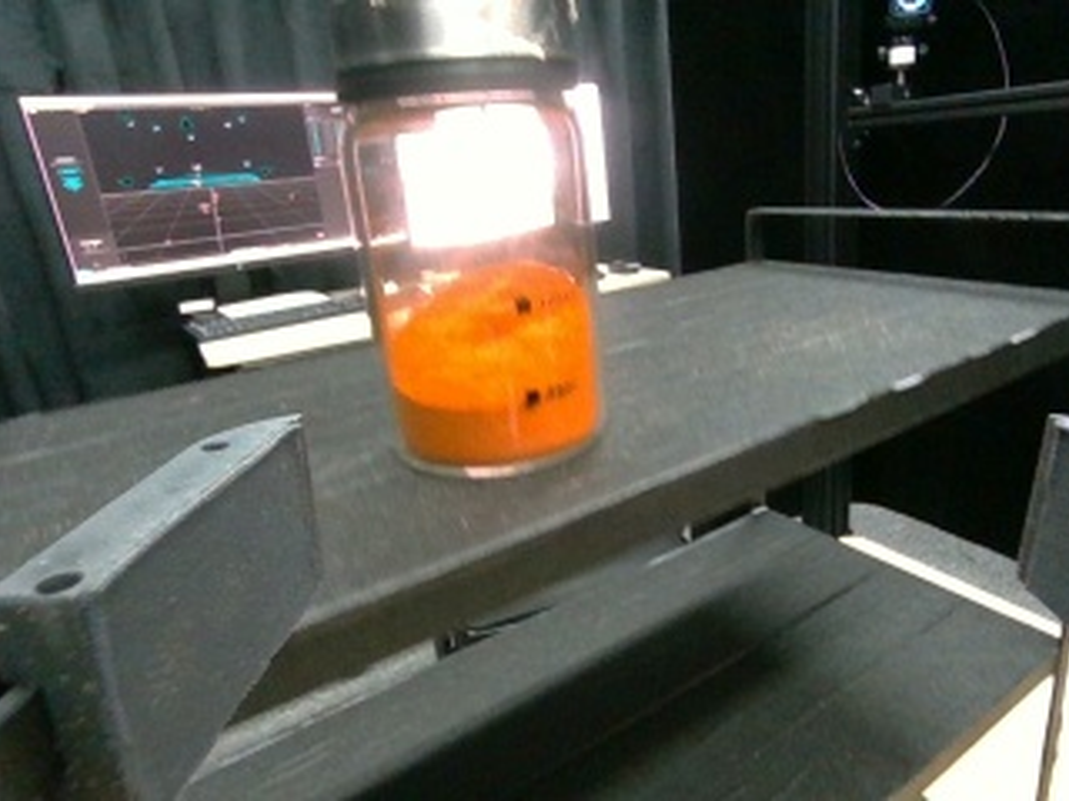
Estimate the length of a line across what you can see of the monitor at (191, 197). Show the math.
Real size ≈ 42.2 cm
Edge pixels: (180, 94), (199, 270)
Apparent size = sqrt((199 - 180)^2 + (270 - 94)^2) = 177 px
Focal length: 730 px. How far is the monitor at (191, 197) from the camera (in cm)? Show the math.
Depth = focal length * real size / apparent size = 730 * 42.2 / 177 = 174.0 cm
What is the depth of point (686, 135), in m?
1.66
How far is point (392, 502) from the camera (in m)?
0.17
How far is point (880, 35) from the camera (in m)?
1.30
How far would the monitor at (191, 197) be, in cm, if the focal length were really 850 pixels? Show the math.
Depth = focal length * real size / apparent size = 850 * 42.2 / 177 = 202.7 cm
